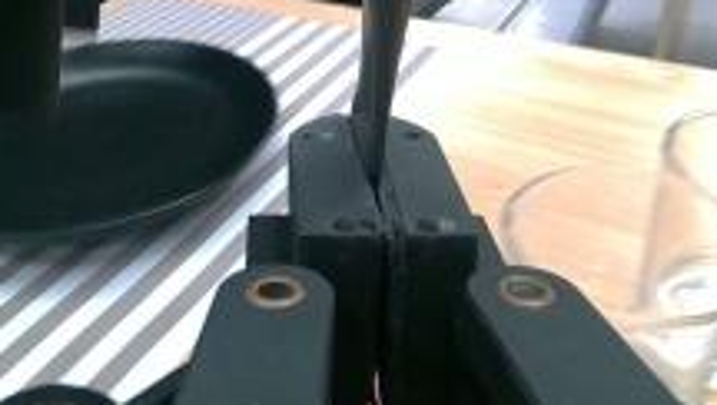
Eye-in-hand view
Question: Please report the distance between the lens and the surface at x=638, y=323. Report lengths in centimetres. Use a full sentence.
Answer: The surface at x=638, y=323 has a depth from the camera of 20.2 centimetres.

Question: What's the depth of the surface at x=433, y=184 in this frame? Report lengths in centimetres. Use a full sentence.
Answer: The surface at x=433, y=184 is at a depth of 8.8 centimetres.

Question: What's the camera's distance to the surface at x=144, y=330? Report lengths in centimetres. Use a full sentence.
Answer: The estimated depth of the surface at x=144, y=330 from the camera is 31.0 centimetres.

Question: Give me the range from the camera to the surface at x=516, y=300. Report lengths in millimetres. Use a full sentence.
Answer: The surface at x=516, y=300 has a depth from the camera of 73 millimetres.

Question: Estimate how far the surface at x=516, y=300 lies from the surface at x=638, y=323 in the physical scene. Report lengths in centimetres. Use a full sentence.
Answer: The straight-line distance between the surface at x=638, y=323 and the surface at x=516, y=300 is 14.3 centimetres.

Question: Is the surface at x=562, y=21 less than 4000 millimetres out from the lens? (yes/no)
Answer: Yes

